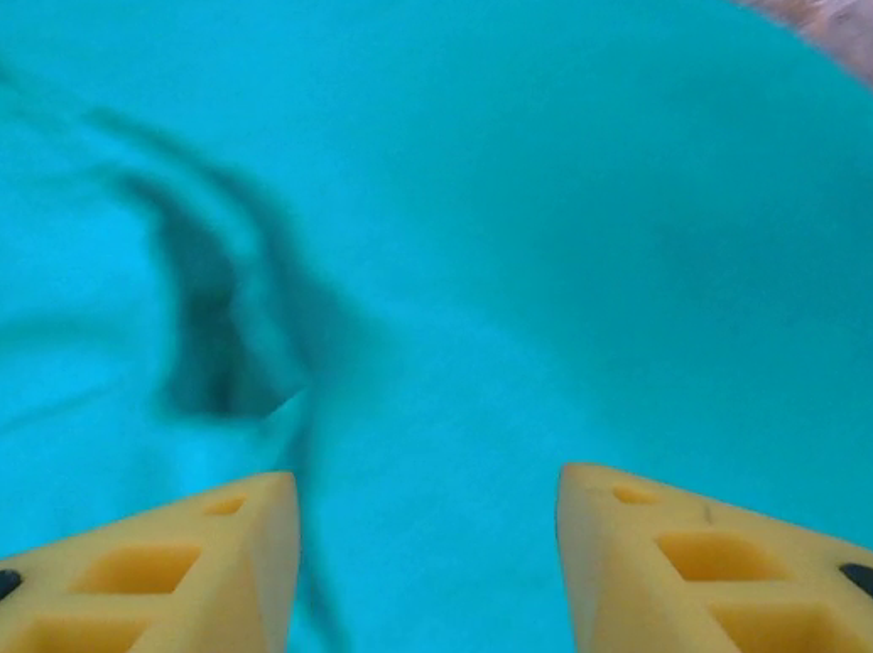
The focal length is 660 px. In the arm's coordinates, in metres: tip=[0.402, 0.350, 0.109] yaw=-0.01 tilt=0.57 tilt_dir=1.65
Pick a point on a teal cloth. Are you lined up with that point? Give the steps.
Teal cloth: at (353, 166)
Going straight down, the gripper lands at: (445, 424)
Gap right in the image ~ -0.023 m
Gap up in the image ~ 0.069 m
Image right, in the arm's axes = (cos(yaw), sin(yaw)) = (cos(-0.01), sin(-0.01)) = (1.000, -0.010)
Image up, in the arm's axes = (-sin(yaw), cos(yaw)) = (0.010, 1.000)
Move = gap right * image right + gap up * image up = -0.023 * (1.000, -0.010) + 0.069 * (0.010, 1.000) = (-0.022, 0.069) m
Goal = tip + move = (0.402, 0.350) + (-0.022, 0.069) = (0.380, 0.419) m
Length of the move = sqrt((-0.022)**2 + 0.069**2) = 0.072 m
Lined up (within 0.02 m)? 0.072 >= 0.02, so no
